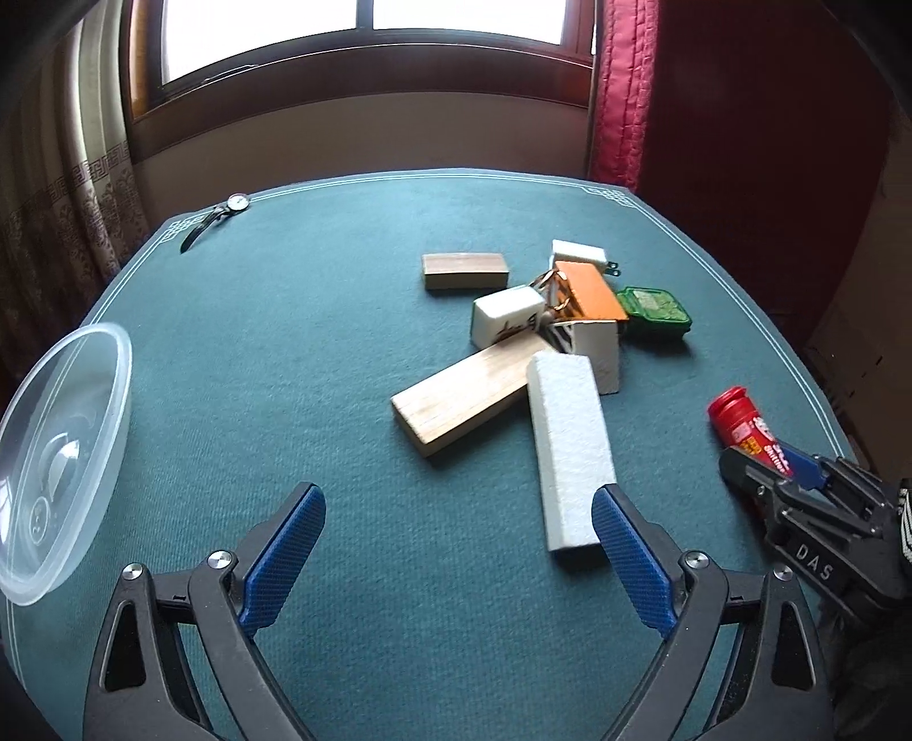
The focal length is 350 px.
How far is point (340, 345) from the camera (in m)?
0.198
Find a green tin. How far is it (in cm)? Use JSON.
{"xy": [653, 308], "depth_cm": 21.2}
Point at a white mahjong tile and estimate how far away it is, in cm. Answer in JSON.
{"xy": [508, 317], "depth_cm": 18.3}
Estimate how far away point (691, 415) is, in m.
0.179
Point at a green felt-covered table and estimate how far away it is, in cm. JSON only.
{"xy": [285, 354], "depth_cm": 19.2}
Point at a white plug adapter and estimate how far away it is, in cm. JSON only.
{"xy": [579, 254], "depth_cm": 24.3}
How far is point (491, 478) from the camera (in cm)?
15.1
